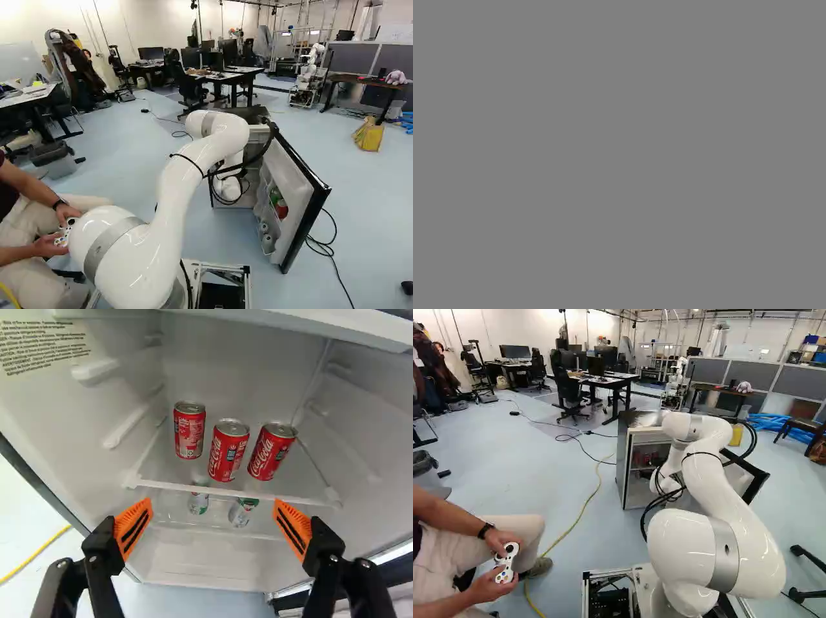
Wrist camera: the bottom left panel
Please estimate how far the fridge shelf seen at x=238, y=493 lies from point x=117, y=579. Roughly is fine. approx 48 cm
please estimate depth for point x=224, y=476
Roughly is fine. About 28 cm from the camera.
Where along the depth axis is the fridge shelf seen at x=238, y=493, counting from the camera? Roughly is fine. I'd say 28 cm.
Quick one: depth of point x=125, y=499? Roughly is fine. It's 28 cm away.
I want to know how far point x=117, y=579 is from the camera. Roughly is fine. 46 cm from the camera.
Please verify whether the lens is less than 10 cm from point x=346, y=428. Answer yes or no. no
